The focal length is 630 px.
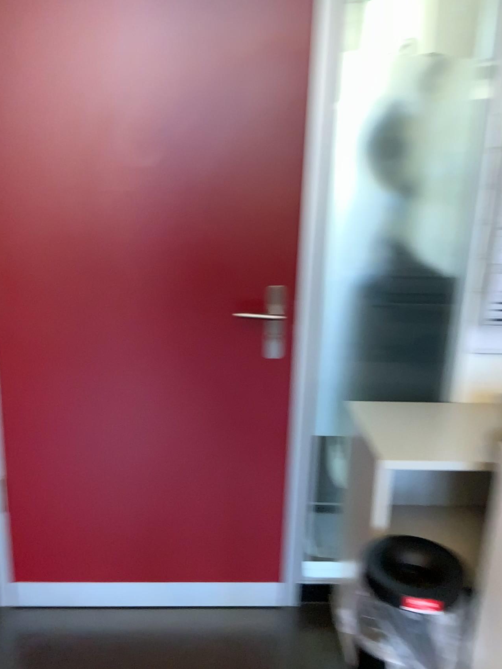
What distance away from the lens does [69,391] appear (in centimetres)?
198

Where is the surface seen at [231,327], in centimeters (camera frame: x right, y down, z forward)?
(-6, -2, 192)

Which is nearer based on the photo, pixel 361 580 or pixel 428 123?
pixel 361 580

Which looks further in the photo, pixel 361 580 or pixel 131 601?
pixel 131 601

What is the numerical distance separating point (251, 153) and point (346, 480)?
118 cm

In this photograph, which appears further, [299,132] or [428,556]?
[299,132]

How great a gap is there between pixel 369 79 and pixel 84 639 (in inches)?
74.7

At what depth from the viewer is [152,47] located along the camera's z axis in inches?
67.3

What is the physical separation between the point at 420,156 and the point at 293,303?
585mm

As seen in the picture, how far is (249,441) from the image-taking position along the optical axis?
2027mm

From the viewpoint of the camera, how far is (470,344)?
201 centimetres

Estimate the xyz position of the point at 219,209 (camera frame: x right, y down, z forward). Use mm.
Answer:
(-90, -362, 1828)

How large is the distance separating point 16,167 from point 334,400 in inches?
46.0

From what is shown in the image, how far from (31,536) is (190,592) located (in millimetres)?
572

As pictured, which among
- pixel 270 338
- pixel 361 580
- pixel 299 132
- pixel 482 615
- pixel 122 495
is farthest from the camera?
pixel 122 495

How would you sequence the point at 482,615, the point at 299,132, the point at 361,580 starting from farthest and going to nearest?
the point at 299,132 → the point at 361,580 → the point at 482,615

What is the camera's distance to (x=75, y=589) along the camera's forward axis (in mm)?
2162

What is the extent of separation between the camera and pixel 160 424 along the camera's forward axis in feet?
6.59

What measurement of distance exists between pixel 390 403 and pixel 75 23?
4.52 feet

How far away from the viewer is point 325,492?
6.93 feet

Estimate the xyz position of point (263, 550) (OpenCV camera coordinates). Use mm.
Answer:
(44, 738, 2143)

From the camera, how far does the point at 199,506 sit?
209 centimetres

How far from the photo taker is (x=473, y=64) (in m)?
1.86
